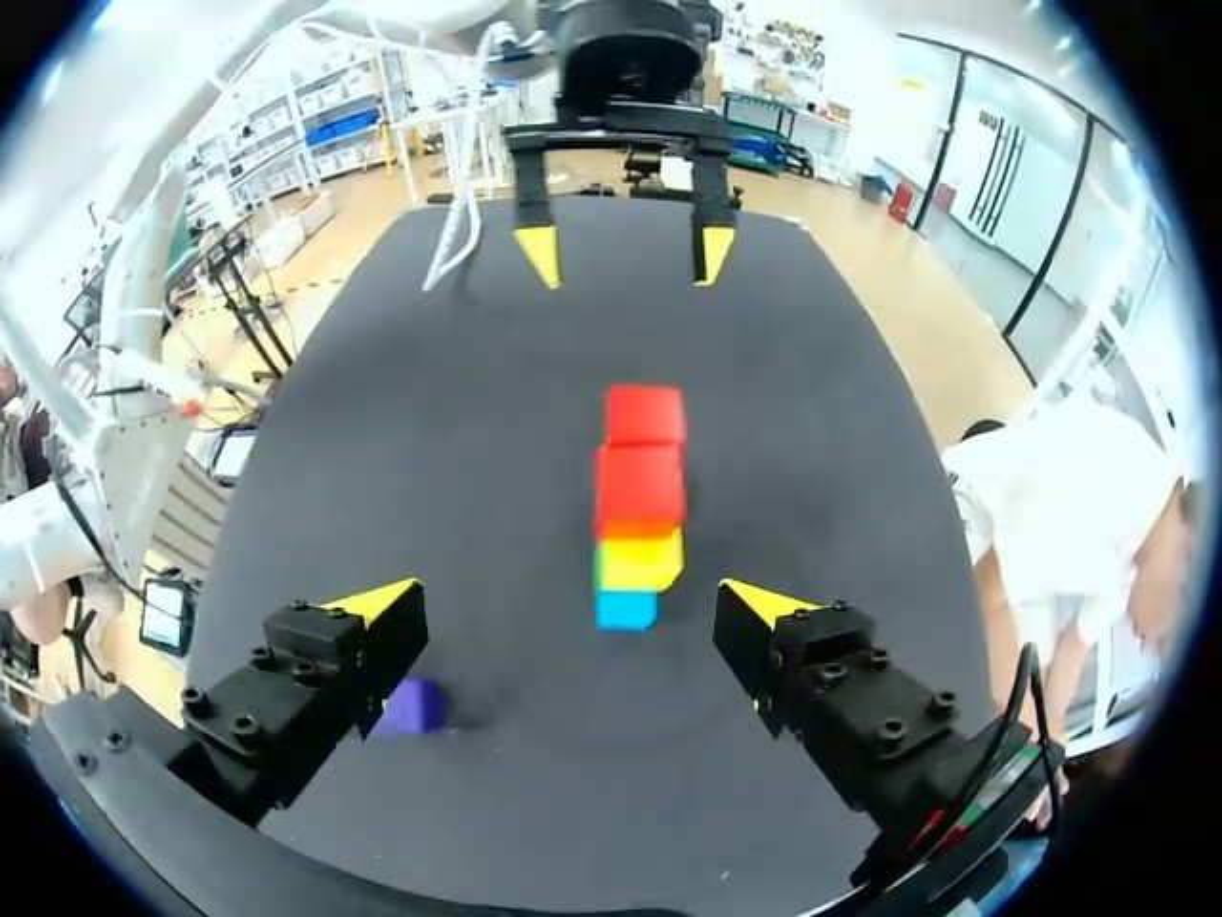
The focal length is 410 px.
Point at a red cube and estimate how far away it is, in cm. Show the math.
Pixel: (642, 411)
Edge pixels: (606, 417), (684, 417)
Size in the image = 684 - 606 = 78 px
Physical size ≈ 3.2 cm
Distance = focal length * physical size / size in the image = 410 * 3.2 / 78 = 16.8 cm
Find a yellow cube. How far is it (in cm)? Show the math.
Pixel: (634, 564)
Edge pixels: (598, 558), (682, 558)
Size in the image = 682 - 598 = 84 px
Physical size ≈ 3.5 cm
Distance = focal length * physical size / size in the image = 410 * 3.5 / 84 = 17.1 cm
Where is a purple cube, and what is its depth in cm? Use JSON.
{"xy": [413, 711], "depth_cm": 16.3}
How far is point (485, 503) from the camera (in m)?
0.267
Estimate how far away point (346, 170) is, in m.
3.089
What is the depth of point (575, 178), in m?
2.468
